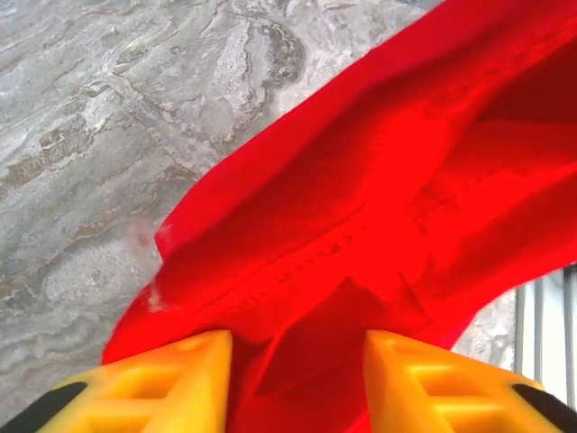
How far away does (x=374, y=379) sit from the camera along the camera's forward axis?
8.3cm

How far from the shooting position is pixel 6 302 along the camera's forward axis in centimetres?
28.7

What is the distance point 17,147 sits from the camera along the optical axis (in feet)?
1.141

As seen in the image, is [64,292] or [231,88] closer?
[64,292]

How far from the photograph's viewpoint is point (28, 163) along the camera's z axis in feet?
1.121

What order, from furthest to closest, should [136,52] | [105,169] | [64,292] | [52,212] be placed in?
[136,52], [105,169], [52,212], [64,292]

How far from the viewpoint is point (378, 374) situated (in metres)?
0.078

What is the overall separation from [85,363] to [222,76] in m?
0.326

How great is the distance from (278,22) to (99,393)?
502 mm

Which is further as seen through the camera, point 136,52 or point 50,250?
point 136,52

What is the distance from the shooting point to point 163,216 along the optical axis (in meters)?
0.335

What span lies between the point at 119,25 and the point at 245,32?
6.12 inches

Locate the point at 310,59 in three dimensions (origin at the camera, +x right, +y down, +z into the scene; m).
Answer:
(0.022, -0.199, 0.447)

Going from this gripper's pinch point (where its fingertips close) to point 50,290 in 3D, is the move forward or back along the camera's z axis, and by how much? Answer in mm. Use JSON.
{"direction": "forward", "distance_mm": 202}

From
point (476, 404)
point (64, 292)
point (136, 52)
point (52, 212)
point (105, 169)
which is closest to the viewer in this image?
point (476, 404)

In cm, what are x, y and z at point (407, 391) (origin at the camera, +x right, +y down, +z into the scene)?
(2.0, 3.1, 6.2)

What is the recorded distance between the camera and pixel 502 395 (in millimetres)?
60

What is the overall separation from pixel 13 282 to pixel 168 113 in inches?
8.52

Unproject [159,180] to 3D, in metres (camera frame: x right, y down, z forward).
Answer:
(-0.133, -0.036, 0.350)

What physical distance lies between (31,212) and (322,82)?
0.338 metres

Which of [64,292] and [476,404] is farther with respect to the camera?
[64,292]

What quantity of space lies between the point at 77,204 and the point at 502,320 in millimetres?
414

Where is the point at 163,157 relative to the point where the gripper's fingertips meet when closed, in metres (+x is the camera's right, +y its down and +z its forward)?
(-0.134, -0.096, 0.269)

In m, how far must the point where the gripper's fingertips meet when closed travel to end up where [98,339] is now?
0.256

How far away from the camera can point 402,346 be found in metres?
0.079

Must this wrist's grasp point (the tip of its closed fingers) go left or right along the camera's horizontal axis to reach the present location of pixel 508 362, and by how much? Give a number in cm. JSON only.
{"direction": "right", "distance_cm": 19.1}

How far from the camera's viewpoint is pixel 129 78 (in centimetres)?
40.0
